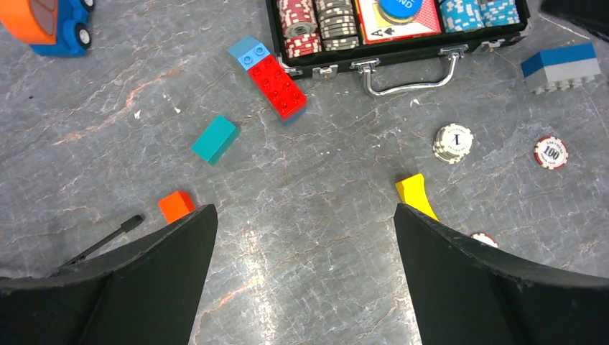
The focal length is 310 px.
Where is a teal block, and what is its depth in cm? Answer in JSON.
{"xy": [210, 146], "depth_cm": 33.9}
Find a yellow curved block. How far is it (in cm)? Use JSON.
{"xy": [411, 187], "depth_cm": 34.3}
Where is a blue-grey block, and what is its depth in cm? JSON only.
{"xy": [559, 77], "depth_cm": 35.2}
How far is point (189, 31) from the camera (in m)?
0.381
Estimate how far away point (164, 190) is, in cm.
35.7
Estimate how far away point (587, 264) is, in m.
0.358
